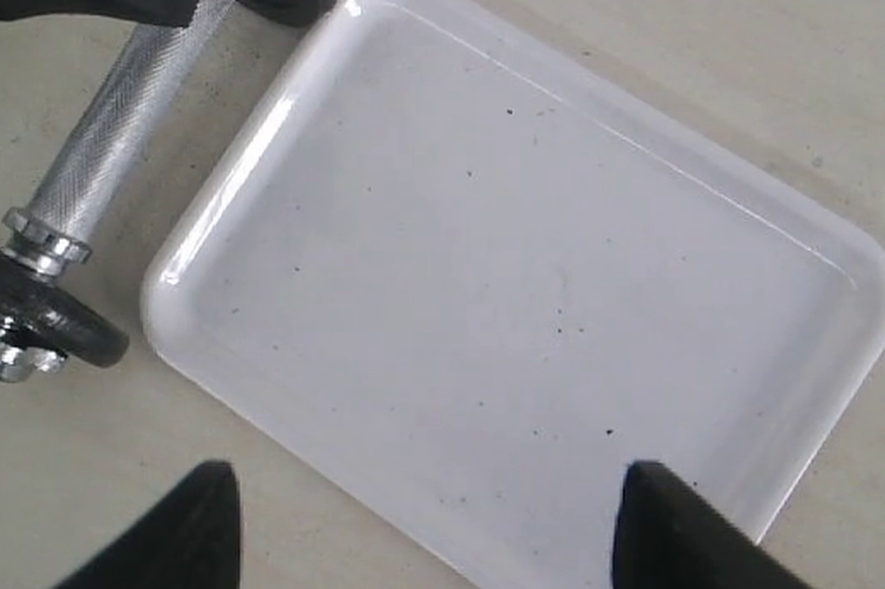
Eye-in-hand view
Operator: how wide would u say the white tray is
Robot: 10.6 inches.
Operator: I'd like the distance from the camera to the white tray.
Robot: 13.7 inches.
